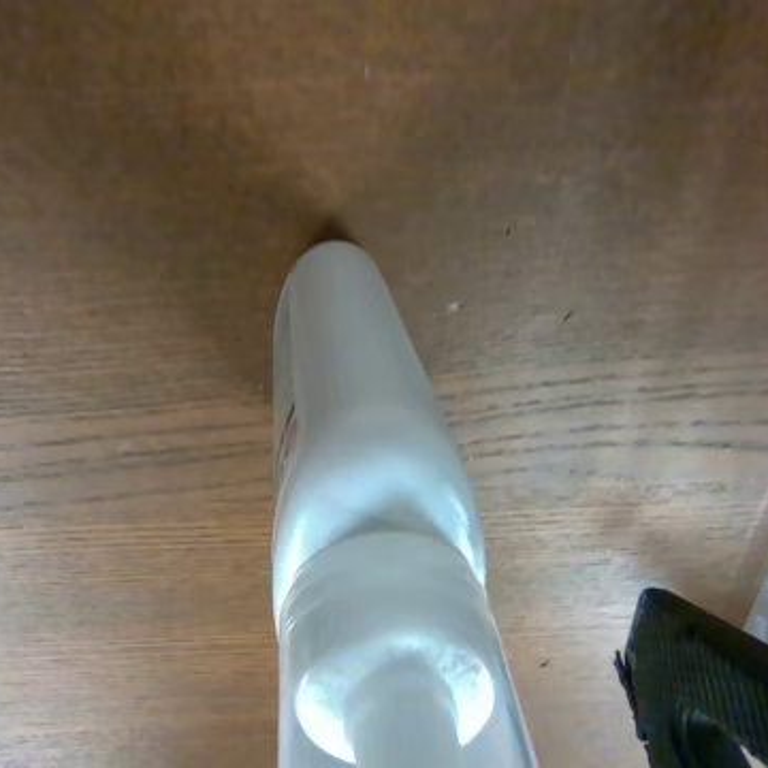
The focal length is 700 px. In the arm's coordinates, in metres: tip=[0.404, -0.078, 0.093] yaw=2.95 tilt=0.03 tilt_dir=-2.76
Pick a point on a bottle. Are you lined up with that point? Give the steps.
Bottle: pixel (397, 690)
Where the gripper would land: (291, 630)
Offset right in the picture ≈ 0.011 m
Offset up in the picture ≈ 0.006 m, ignoring height (the point only appears below the landing spot because of the viewpoint)
Picture right, in the arm's axes = (cos(yaw), sin(yaw)) = (cos(2.95), sin(2.95)) = (-0.982, 0.190)
Picture up, in the arm's axes = (-sin(yaw), cos(yaw)) = (-0.190, -0.982)
Move = offset right × picture right + offset up × picture up = 0.011 × (-0.982, 0.190) + 0.006 × (-0.190, -0.982) = (-0.012, -0.004) m
Target = tip + move = (0.404, -0.078) + (-0.012, -0.004) = (0.392, -0.082) m
Length of the move = √((-0.012)² + (-0.004)²) = 0.013 m
Lined up (within 0.02 m)? 0.013 < 0.02, so yes
